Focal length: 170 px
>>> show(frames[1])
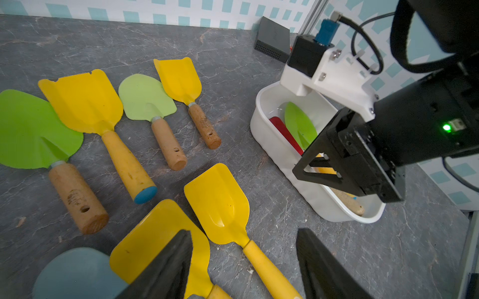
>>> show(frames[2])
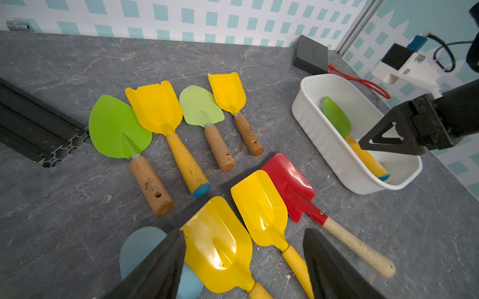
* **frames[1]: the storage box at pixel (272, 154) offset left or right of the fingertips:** Right by 0.053 m.
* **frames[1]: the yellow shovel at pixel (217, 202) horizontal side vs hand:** Left.
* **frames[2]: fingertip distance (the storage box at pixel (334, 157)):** 0.275 m.
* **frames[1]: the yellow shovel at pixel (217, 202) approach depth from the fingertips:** 0.103 m.
